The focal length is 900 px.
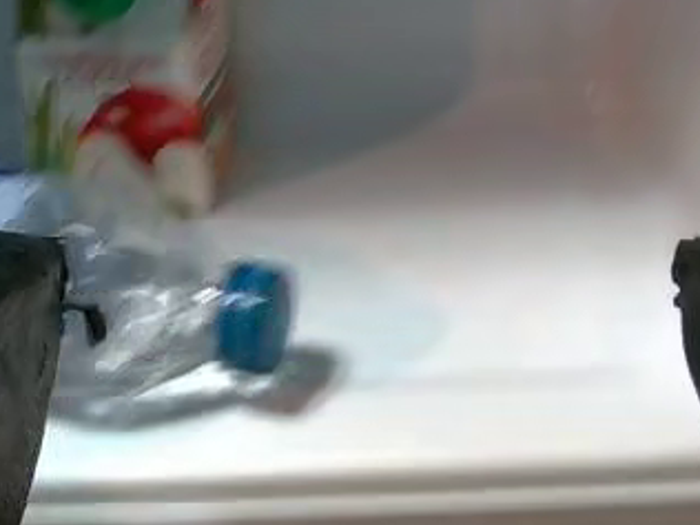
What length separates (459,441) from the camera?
232mm

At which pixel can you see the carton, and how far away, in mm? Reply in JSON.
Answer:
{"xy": [114, 43], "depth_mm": 299}

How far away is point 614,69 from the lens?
1.154 feet

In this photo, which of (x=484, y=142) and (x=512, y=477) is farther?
(x=484, y=142)

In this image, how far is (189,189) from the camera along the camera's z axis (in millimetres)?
326

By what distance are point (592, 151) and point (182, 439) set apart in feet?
0.61

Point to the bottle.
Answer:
(76,295)

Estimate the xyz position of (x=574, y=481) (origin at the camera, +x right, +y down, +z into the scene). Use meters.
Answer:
(0.054, 0.053, 0.224)

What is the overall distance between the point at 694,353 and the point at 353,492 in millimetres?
146

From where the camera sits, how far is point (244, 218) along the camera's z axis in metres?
0.33

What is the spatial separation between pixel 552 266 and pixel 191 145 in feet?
0.44

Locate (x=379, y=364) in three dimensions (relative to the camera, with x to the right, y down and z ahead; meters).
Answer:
(0.008, 0.029, 0.257)

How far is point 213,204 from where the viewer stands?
0.33 metres

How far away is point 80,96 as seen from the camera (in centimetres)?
31.1

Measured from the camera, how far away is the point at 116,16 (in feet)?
0.99

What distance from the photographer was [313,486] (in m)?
0.23

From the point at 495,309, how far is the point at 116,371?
11.4cm

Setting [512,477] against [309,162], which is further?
[309,162]
